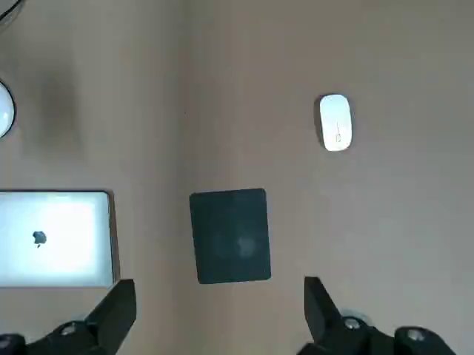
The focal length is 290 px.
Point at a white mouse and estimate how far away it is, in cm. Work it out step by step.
Pixel: (335, 110)
Endpoints: (333, 94), (338, 150)
Apparent span = √((338 − 333)² + (150 − 94)²) = 56 px
Physical span ≈ 11.4 cm
Depth = focal length × physical span ÷ apparent span = 290 × 11.4 ÷ 56 = 59.0 cm
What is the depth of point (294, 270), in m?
0.630
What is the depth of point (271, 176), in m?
0.602
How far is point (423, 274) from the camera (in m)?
0.627
